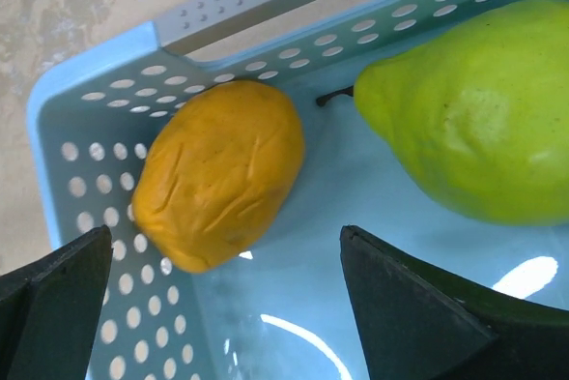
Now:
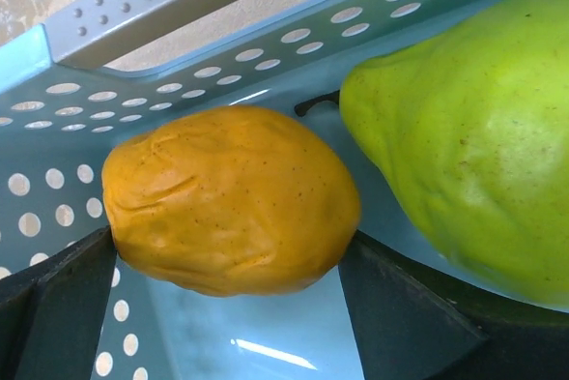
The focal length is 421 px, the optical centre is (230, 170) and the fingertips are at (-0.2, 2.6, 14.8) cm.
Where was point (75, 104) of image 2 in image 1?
[153, 86]
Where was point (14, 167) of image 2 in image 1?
[95, 137]
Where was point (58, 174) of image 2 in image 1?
[122, 148]
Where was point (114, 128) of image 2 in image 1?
[167, 113]
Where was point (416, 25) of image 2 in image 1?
[412, 38]
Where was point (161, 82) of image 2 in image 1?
[220, 72]
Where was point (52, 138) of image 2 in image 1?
[123, 118]
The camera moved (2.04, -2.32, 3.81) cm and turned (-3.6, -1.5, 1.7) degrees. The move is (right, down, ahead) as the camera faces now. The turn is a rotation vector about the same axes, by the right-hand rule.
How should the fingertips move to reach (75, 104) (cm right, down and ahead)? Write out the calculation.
Same point in image 1: (153, 86)
Lens distortion: small
Corrected for the turn = (153, 86) rotated by (3.6, 1.5, -1.7) degrees = (160, 61)
Shift in x = 160 - 75 = 85 px
Pixels from centre = 160 - 230 = -70 px
Depth = (focal length * move right - pixels from centre * move ahead) / shift = (421 * 2.04 - (-70) * 3.81) / 85 = (858.84 - (-266.7)) / 85 = 1125.54 / 85 = 13.2 cm
Right of the camera = (x - centre x) * depth / focal length = (75 - 230) * 13.2 / 421 = -4.9 cm
Down from the camera = (y - centre y) * depth / focal length = (104 - 170) * 13.2 / 421 = -2.1 cm
From the fingertips = (right, down, depth) - fingertips = (-4.9, -2.1, 13.2) - (-0.2, 2.6, 14.8) = (-4.7, -4.7, -1.6) cm
Would closing now pinch that exact spot? no
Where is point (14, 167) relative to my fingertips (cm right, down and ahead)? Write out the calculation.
Same point in image 1: (95, 137)
Lens distortion: small
Corrected for the turn = (95, 137) rotated by (3.6, 1.5, -1.7) degrees = (105, 114)
Shift in x = 105 - 14 = 91 px
Pixels from centre = 105 - 230 = -125 px
Depth = (focal length * move right - pixels from centre * move ahead) / shift = (421 * 2.04 - (-125) * 3.81) / 91 = (858.84 - (-476.25)) / 91 = 1335.09 / 91 = 14.7 cm
Right of the camera = (x - centre x) * depth / focal length = (14 - 230) * 14.7 / 421 = -7.5 cm
Down from the camera = (y - centre y) * depth / focal length = (167 - 170) * 14.7 / 421 = -0.1 cm
From the fingertips = (right, down, depth) - fingertips = (-7.5, -0.1, 14.7) - (-0.2, 2.6, 14.8) = (-7.3, -2.7, -0.1) cm
Would closing now pinch that exact spot? no
